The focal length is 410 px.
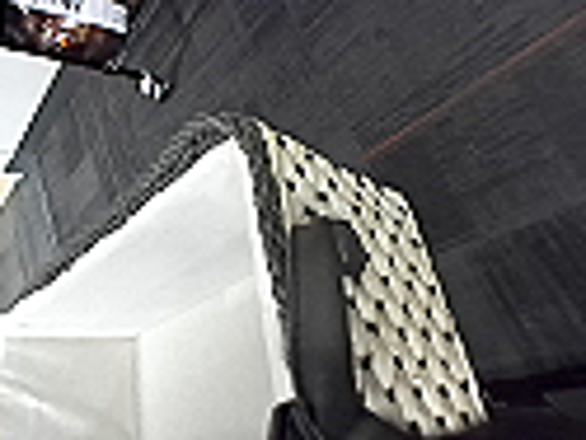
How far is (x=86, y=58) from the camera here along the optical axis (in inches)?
39.31

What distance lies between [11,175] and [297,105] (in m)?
1.766

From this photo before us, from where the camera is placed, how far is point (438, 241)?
0.775 meters

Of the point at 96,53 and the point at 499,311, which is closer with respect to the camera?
the point at 499,311

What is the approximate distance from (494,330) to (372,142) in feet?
1.327

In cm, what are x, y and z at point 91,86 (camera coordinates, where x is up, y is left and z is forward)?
(52.7, 79.4, 154.1)

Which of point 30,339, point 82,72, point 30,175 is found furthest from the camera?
point 30,175

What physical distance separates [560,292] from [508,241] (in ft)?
0.339

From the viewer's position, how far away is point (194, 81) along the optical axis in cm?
116.8

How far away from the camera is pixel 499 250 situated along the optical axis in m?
0.718

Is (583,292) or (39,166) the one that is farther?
(39,166)

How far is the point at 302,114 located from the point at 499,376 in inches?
25.23

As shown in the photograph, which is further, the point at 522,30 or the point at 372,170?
the point at 372,170

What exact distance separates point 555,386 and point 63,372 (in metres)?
0.709

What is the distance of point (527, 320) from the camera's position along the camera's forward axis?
27.41 inches

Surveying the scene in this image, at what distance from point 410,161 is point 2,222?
2.426m

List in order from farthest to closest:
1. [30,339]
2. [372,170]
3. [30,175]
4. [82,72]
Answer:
[30,175] → [82,72] → [372,170] → [30,339]

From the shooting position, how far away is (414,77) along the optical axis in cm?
78.9

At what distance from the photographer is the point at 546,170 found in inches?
26.60

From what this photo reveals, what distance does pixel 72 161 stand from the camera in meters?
1.661

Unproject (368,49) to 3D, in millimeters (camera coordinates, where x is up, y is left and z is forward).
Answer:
(344, -148, 843)

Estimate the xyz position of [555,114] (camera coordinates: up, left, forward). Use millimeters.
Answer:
(160, -397, 666)

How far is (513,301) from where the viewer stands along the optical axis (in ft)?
2.321
